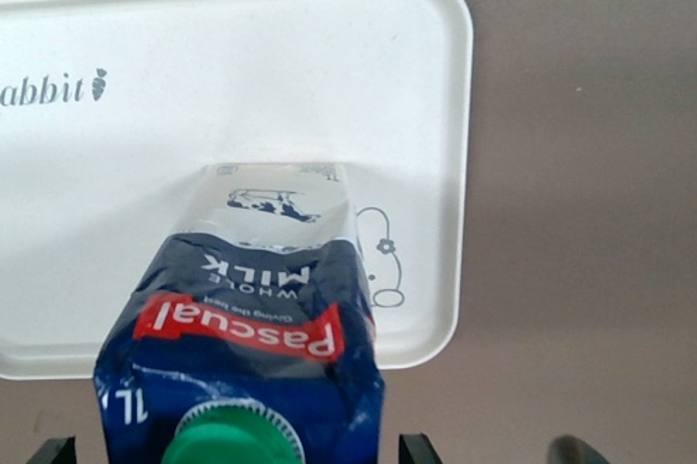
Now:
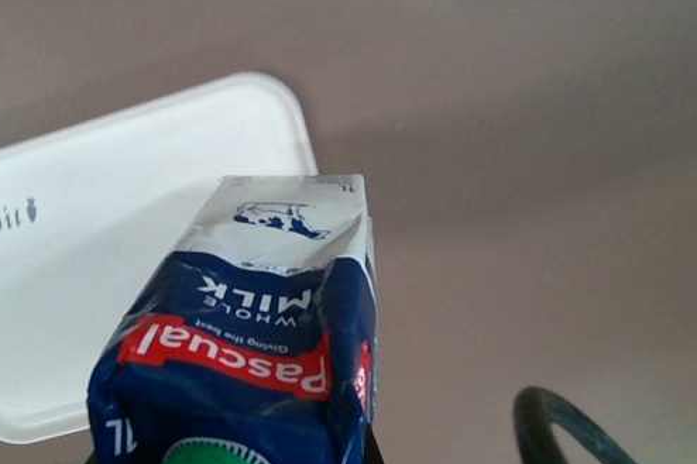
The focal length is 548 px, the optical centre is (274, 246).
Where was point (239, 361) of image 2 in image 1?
moved
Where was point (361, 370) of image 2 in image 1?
moved
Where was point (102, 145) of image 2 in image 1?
[211, 21]
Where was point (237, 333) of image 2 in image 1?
moved
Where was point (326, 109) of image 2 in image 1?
[500, 43]
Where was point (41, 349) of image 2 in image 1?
[61, 266]
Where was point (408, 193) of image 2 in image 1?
[565, 177]
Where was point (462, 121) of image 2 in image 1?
[660, 100]
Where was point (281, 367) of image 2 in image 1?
moved
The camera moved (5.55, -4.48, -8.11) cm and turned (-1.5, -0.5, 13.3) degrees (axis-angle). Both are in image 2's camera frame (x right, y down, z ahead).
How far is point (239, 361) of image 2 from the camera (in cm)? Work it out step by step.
In image 1: it moved, so can't triangulate
Estimated depth: about 12.8 cm
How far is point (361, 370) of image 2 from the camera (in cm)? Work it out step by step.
In image 1: it moved, so can't triangulate
Estimated depth: about 12.8 cm
